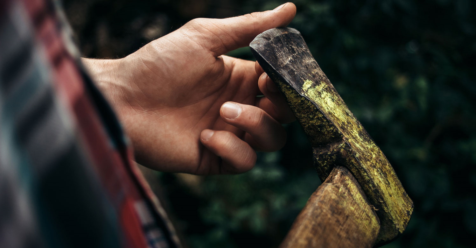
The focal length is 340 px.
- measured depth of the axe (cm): 20.9
